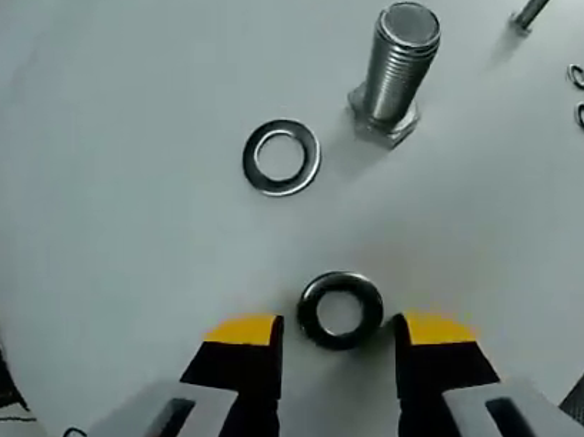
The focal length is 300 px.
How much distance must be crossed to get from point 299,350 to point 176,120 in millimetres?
131

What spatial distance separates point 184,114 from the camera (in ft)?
0.485

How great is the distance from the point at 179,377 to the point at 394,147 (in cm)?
16.3

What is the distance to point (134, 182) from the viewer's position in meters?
0.150

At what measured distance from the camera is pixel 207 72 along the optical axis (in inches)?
5.81

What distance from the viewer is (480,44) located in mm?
124

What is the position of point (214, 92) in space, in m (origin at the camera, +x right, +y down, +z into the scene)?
(-0.042, -0.065, 0.146)

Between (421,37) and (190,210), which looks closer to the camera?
(421,37)

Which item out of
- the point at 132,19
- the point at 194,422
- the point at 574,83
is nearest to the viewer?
the point at 194,422

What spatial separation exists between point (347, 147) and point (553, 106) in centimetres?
12.7

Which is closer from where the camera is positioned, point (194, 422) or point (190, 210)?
point (194, 422)

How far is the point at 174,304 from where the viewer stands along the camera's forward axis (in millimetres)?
143

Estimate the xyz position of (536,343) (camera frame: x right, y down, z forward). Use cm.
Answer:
(12.5, 7.3, 11.2)

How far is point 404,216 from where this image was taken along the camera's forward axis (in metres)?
0.128

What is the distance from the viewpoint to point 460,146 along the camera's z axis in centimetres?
12.5

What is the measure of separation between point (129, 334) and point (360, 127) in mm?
167

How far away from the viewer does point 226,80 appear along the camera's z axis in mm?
145

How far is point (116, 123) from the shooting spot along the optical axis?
0.511 feet

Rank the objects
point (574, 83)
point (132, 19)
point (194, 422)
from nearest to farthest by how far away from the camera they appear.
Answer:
1. point (194, 422)
2. point (574, 83)
3. point (132, 19)

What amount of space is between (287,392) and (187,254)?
3.24 inches

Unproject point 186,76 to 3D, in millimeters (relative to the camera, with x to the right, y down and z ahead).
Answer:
(-62, -77, 150)

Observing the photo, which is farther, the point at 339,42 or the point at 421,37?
the point at 339,42

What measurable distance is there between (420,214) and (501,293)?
59 mm
